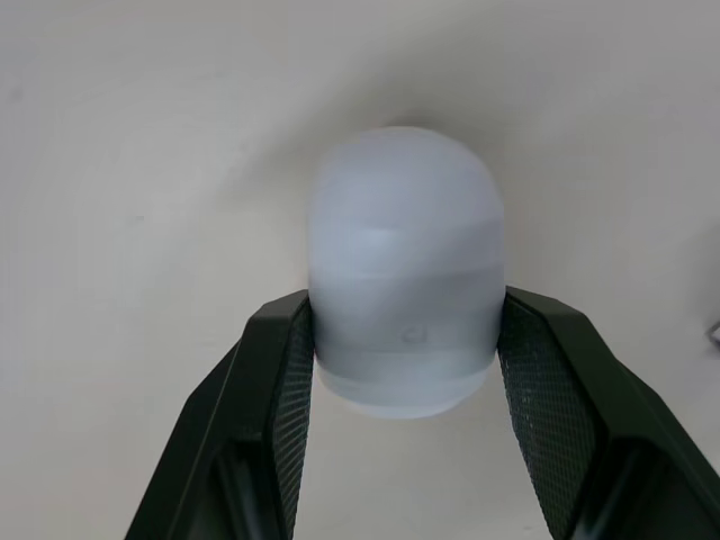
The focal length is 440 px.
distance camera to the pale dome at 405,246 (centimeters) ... 7.7
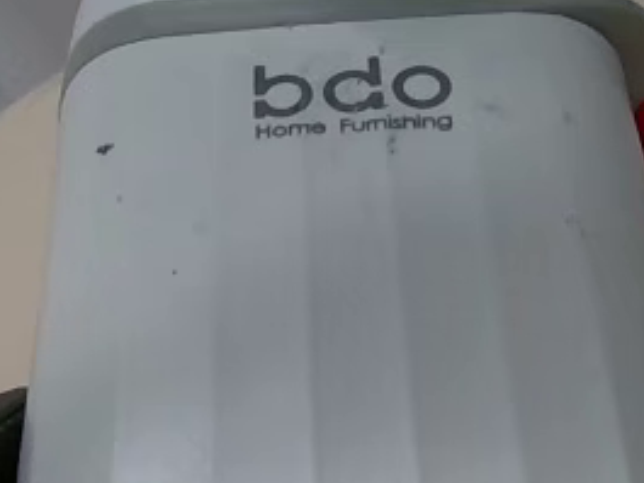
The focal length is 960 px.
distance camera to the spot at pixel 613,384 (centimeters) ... 7.7
